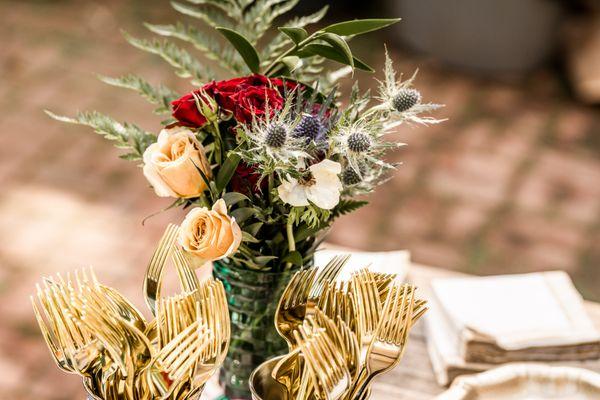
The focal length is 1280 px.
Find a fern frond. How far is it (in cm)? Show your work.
Pixel: (113, 132)
Edge pixels: (46, 110), (149, 145)
Span in the image = sqrt((149 - 46)^2 + (145 - 110)^2) = 109 px
Physical span: about 9.4 cm
Depth = focal length * physical span / span in the image = 1280 * 9.4 / 109 = 110.4 cm
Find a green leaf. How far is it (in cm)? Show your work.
Pixel: (359, 26)
Edge pixels: (323, 30), (399, 20)
Span in the image = sqrt((399 - 323)^2 + (30 - 20)^2) = 77 px
Physical span: about 6.5 cm
Depth = focal length * physical span / span in the image = 1280 * 6.5 / 77 = 108.1 cm
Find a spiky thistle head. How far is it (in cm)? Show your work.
Pixel: (272, 141)
Edge pixels: (255, 164), (292, 98)
Span in the image = sqrt((292 - 255)^2 + (164 - 98)^2) = 76 px
Physical span: about 5.9 cm
Depth = focal length * physical span / span in the image = 1280 * 5.9 / 76 = 99.4 cm
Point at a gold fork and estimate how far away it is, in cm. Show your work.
Pixel: (217, 329)
Edge pixels: (203, 384), (218, 281)
Span in the image = sqrt((218 - 203)^2 + (384 - 281)^2) = 104 px
Physical span: about 8.2 cm
Depth = focal length * physical span / span in the image = 1280 * 8.2 / 104 = 100.9 cm
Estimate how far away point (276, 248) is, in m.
1.095
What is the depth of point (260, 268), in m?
1.092
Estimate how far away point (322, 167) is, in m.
1.006
